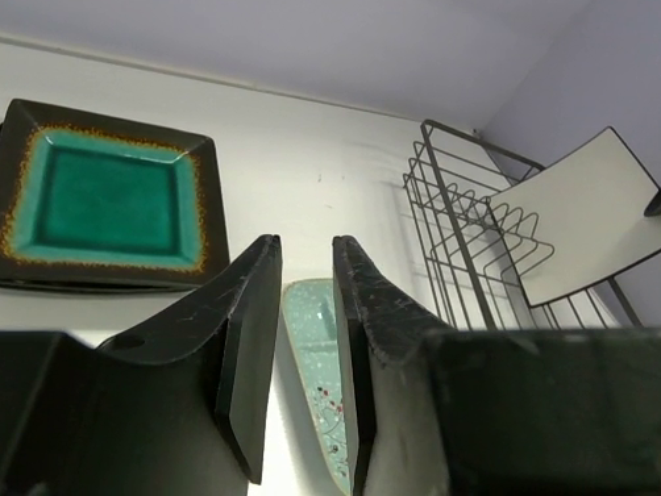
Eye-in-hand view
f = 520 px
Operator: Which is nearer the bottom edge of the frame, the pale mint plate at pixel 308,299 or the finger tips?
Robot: the pale mint plate at pixel 308,299
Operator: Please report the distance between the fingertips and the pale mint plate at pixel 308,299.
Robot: approx 39.5 centimeters
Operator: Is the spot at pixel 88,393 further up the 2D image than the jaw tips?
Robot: no
